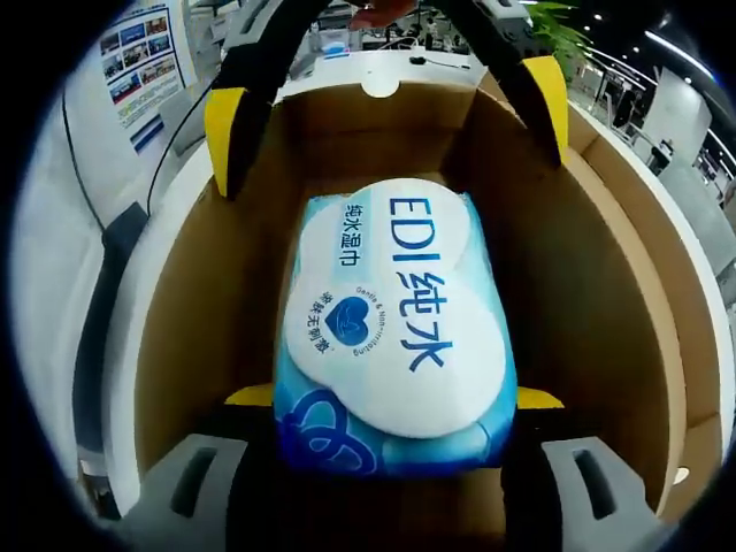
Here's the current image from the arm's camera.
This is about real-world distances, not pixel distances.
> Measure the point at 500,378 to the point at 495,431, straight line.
Approx. 1.9cm.
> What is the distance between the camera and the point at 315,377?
Approx. 6.7cm.
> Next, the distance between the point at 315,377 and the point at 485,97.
Approx. 19.6cm.
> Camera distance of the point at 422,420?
Approx. 6.0cm.
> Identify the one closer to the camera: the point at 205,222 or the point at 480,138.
The point at 205,222.
